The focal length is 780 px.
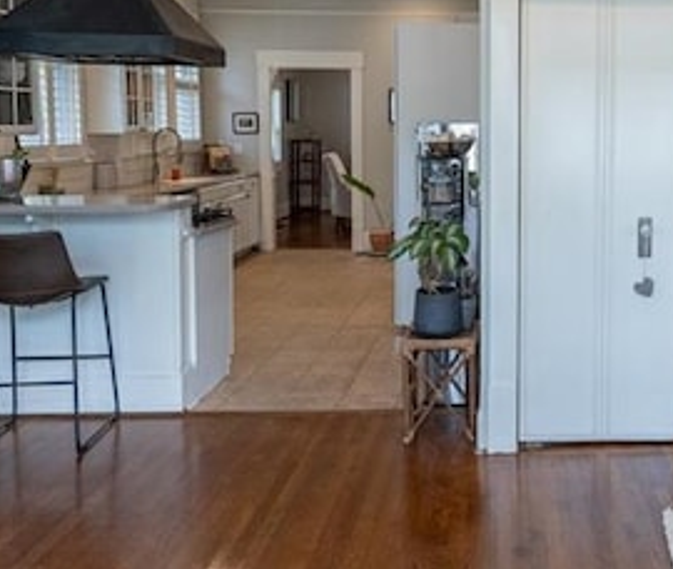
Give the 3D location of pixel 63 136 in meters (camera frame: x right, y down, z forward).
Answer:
(-2.06, -1.20, 6.62)

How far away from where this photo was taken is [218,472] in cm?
372

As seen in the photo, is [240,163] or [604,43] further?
[240,163]

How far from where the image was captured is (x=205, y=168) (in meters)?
9.10

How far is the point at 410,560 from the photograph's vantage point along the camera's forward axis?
2861mm

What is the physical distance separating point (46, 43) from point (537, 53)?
2.37 meters

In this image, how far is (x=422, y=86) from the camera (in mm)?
5325

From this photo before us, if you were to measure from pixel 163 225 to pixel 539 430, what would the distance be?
2157 mm

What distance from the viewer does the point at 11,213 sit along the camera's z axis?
4.27 m

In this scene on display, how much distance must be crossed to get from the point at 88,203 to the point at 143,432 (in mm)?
1148

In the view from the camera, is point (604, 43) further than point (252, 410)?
No

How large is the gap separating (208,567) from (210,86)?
710 cm

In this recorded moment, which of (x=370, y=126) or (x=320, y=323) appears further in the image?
(x=370, y=126)

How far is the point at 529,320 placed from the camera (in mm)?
3529

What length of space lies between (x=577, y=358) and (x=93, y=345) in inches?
97.8

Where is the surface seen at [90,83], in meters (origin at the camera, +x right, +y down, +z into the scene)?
(-1.95, -1.69, 6.85)

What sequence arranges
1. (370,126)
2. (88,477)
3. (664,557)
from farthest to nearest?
(370,126), (88,477), (664,557)

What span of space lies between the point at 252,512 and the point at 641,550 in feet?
4.86

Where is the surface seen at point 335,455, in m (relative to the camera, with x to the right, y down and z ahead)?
(0.03, 0.75, 3.78)

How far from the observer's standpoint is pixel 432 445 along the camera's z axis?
3788 mm

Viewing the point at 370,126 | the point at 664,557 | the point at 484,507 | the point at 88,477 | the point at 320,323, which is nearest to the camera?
the point at 664,557

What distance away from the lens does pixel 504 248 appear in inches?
135

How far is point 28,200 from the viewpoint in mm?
4312
